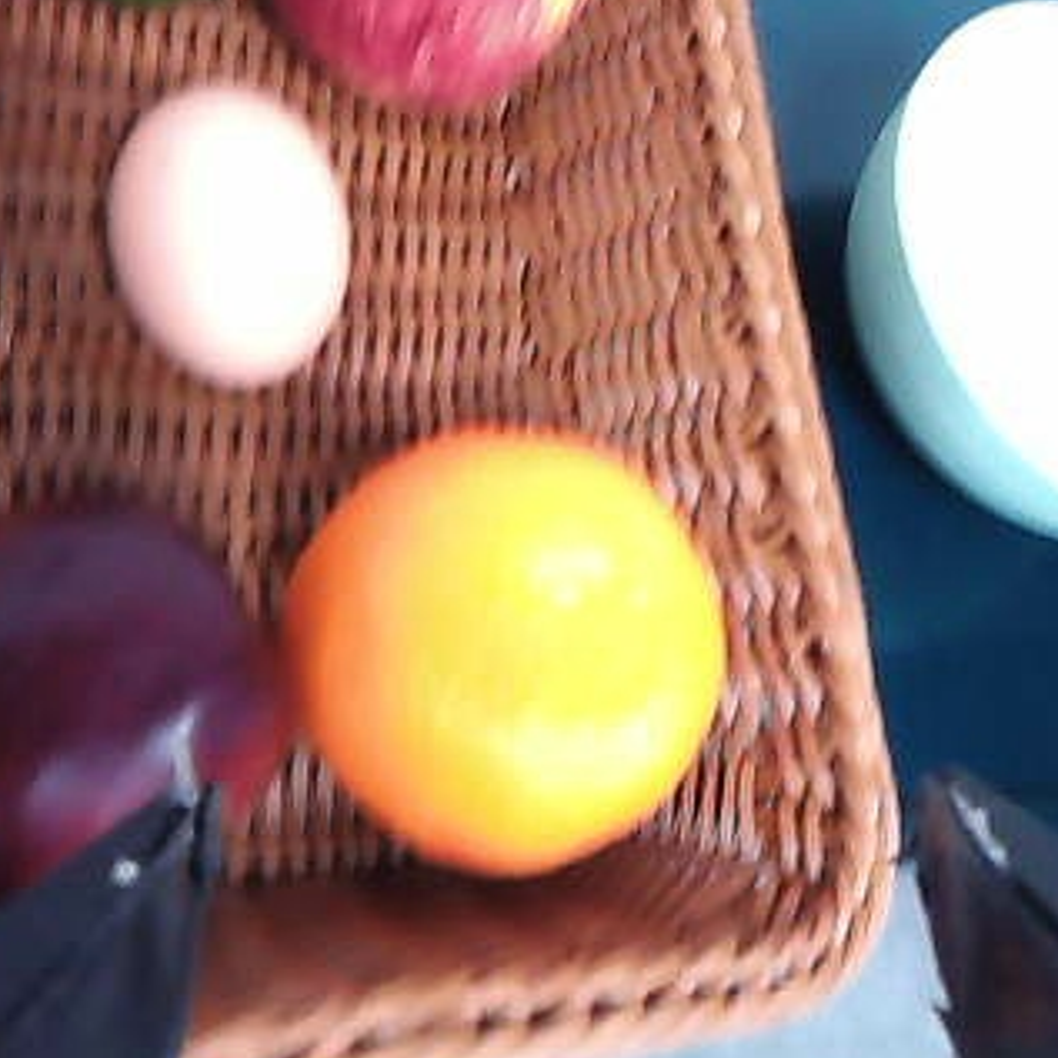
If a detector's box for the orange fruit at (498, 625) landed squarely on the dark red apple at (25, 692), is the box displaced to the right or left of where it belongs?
left
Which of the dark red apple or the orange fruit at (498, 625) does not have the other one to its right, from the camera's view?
the orange fruit
